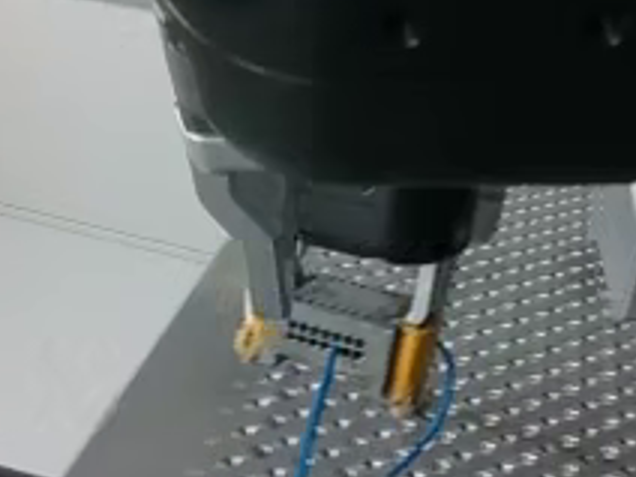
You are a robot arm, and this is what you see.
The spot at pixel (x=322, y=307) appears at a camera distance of thirty centimetres.
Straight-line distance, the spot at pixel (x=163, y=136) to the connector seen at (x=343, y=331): one hundred thirty-five centimetres.
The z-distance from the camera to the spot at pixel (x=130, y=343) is one hundred fifty-one centimetres.
